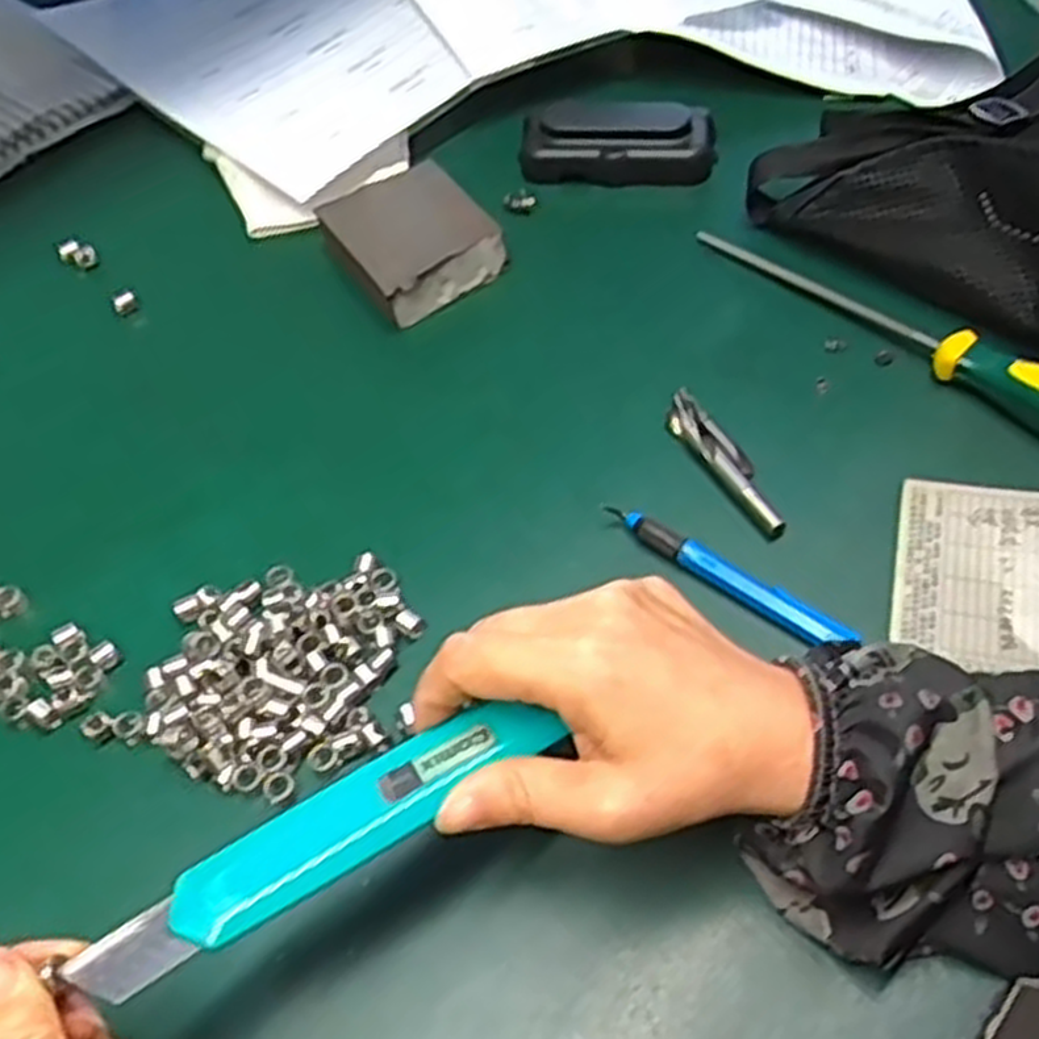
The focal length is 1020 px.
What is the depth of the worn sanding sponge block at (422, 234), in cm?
51.5
